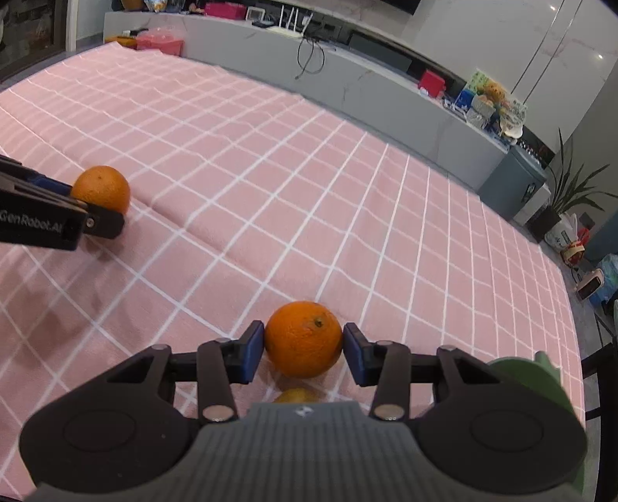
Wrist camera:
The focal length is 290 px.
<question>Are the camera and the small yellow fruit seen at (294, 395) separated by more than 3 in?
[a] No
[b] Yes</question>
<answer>[b]</answer>
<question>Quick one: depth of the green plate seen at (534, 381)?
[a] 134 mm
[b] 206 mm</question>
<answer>[a]</answer>
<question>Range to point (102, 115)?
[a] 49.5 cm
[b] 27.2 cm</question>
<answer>[b]</answer>
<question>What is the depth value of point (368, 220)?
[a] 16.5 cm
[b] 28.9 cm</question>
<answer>[b]</answer>
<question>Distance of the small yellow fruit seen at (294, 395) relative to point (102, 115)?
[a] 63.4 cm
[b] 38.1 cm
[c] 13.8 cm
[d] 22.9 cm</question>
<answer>[b]</answer>
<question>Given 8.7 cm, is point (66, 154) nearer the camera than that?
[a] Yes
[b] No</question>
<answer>[b]</answer>
